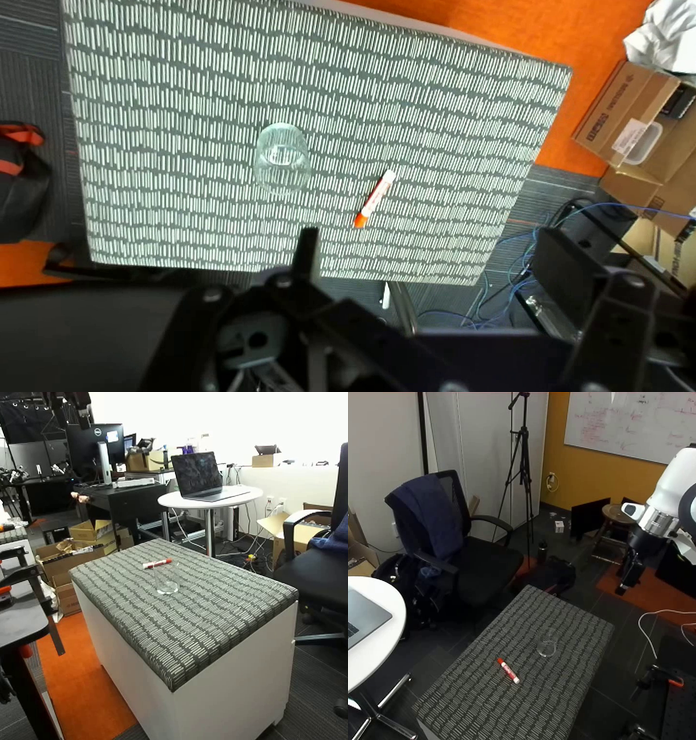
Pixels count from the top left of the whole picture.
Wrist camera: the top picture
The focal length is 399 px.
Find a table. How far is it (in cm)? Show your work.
Location: (164, 218)
Edges: (75, 124), (538, 153)
Size in the image = √((538 − 75)² + (153 − 124)²) = 464 px
True size ≈ 73.7 cm
Depth = focal length × true size ÷ size in the image = 399 × 73.7 ÷ 464 = 63.4 cm
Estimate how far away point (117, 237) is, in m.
0.678
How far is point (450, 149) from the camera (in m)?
0.683
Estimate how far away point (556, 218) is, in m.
1.615
